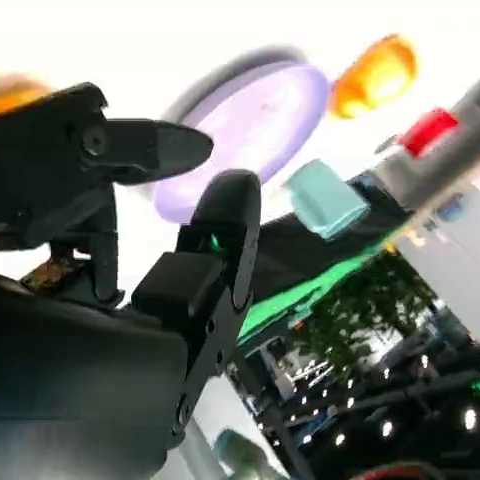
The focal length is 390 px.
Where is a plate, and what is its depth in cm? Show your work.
Position in the image: (260, 114)
Opposite edges: (156, 211), (314, 67)
Size in pixels = sqrt((314 - 156)**2 + (211 - 67)**2) = 214 px
Real size ~ 18.1 cm
Depth = focal length * real size / size in pixels = 390 * 18.1 / 214 = 33.0 cm
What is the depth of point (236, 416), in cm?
233.8
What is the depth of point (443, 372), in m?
4.318
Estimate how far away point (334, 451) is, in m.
4.873
